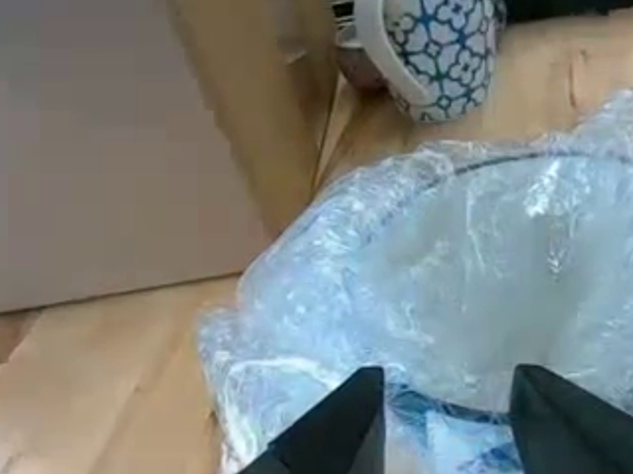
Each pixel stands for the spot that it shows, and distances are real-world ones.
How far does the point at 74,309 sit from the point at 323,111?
0.650ft

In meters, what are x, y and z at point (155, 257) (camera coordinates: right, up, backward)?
(-0.082, -0.011, -0.344)

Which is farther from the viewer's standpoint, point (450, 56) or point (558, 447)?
point (450, 56)

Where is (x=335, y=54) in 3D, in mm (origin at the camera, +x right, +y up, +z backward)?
(15, 133, -479)

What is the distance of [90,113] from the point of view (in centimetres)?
28.7

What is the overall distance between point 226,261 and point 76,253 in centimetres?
7.7

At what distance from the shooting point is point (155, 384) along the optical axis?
0.999ft

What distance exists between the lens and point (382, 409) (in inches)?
3.51

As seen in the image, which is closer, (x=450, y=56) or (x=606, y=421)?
(x=606, y=421)

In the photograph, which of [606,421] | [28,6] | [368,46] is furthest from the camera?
[368,46]

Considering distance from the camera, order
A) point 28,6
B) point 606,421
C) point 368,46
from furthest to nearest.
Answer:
point 368,46 → point 28,6 → point 606,421

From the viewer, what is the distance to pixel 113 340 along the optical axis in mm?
338

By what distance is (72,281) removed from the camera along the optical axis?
36.2 cm

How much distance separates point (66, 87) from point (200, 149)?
2.26 inches

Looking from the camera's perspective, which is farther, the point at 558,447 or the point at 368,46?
the point at 368,46

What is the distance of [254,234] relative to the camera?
12.84 inches

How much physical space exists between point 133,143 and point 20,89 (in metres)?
0.047

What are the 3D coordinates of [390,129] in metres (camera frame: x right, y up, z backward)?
(0.050, 0.070, -0.423)

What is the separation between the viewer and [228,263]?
34.3cm

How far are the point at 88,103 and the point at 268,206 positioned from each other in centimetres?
9.0

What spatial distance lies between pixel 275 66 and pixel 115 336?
0.542 ft

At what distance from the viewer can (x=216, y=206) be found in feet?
1.039

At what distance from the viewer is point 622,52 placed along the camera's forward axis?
40.7 cm
